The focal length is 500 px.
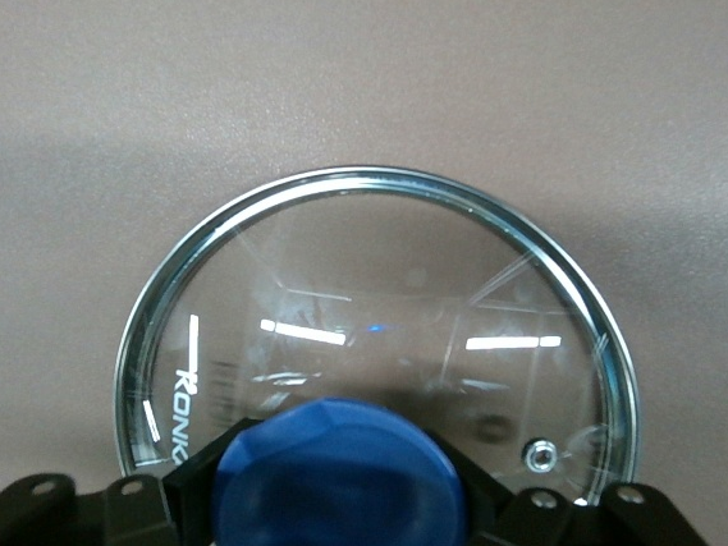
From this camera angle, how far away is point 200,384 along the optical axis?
6.79 inches

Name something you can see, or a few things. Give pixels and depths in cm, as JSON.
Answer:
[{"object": "blue knob", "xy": [337, 486], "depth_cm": 12.0}, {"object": "lid", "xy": [380, 261], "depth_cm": 16.1}]

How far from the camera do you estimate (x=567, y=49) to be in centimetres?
14.7

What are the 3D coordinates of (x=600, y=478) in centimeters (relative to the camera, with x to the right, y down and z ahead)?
(7.8, 6.8, 16.2)

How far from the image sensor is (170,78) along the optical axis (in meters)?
0.161

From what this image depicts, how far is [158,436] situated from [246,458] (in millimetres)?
70

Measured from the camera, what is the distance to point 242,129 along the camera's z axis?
0.527 feet

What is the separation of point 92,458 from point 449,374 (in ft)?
0.442

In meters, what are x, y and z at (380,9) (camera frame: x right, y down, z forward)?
(0.005, -0.081, 0.151)

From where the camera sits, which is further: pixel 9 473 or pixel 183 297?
pixel 9 473

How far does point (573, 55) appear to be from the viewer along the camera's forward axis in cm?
14.7

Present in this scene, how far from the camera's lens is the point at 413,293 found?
0.160 m

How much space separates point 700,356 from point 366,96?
135 millimetres

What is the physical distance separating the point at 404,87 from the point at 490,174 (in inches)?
1.50

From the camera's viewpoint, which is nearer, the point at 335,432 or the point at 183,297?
the point at 335,432

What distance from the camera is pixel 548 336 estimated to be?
0.158m

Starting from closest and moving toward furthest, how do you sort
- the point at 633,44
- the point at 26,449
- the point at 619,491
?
1. the point at 619,491
2. the point at 633,44
3. the point at 26,449

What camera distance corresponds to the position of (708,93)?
14.4 cm
